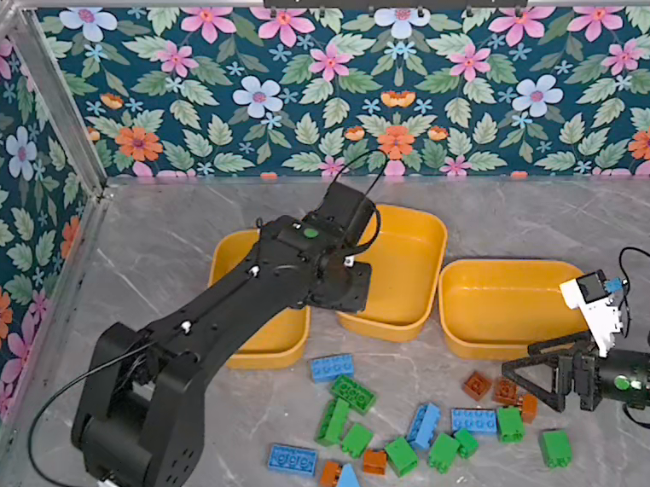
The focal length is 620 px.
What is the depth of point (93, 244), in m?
1.158
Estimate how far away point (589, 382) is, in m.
0.664
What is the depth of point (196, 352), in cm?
50.6
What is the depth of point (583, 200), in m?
1.195
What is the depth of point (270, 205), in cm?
118.7
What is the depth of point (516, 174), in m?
1.256
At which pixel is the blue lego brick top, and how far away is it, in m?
(327, 368), 0.956 m
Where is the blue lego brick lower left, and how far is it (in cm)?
(304, 463), 86.3 cm
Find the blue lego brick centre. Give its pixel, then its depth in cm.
(423, 425), 87.9 cm
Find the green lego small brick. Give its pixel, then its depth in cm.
(443, 447), 86.9 cm
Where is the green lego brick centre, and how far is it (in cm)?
(508, 419), 89.6 cm
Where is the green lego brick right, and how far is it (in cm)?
(557, 449), 89.1 cm
